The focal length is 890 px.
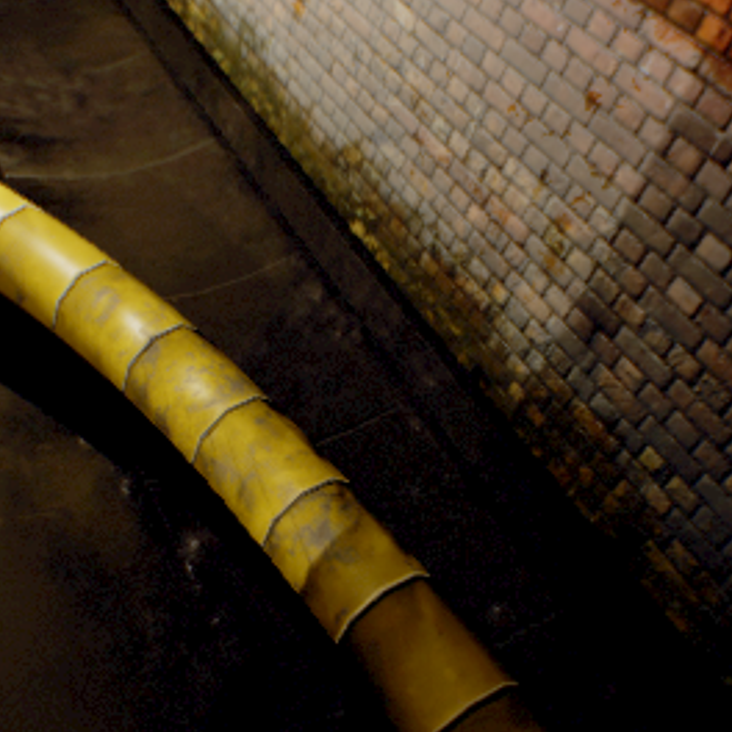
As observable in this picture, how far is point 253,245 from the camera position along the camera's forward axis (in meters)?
5.16

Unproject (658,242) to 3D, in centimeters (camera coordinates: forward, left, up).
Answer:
(340, -107, 44)

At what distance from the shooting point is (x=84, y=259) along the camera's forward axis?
3830 millimetres

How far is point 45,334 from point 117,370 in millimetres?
1044

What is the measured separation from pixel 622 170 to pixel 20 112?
413cm

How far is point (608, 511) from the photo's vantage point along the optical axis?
361cm

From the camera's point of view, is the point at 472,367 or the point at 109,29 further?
the point at 109,29

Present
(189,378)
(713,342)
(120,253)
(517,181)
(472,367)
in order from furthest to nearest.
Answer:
1. (120,253)
2. (472,367)
3. (517,181)
4. (189,378)
5. (713,342)

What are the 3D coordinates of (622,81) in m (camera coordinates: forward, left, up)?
(3.51, -0.95, 1.04)

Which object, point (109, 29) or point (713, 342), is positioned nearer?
point (713, 342)

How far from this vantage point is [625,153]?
138 inches

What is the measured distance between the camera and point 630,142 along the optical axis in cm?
349

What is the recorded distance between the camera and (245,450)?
3331 mm

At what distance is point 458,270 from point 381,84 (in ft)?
3.72

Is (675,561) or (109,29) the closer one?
(675,561)

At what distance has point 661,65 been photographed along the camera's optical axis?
11.1 ft

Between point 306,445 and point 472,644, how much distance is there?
1.00 m

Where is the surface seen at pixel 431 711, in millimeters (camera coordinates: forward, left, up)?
(2751, -206, -1111)

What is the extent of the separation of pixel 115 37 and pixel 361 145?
2.91 m

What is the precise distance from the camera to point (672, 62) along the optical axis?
3.33 m

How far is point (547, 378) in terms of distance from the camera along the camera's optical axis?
3860mm

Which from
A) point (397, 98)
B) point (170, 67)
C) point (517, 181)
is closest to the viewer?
point (517, 181)

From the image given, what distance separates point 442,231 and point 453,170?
283mm
